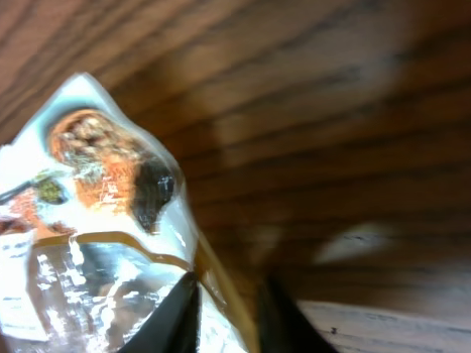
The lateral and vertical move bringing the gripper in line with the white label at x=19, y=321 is 3.6 inches to the left and 1.9 inches down.
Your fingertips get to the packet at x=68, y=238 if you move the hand 2.2 inches to the left, 0.1 inches up and 0.8 inches forward.
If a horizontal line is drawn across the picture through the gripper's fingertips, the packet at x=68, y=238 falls above it.
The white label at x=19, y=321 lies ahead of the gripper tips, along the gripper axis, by 1.1 inches.
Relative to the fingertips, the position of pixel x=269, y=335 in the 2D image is lower.
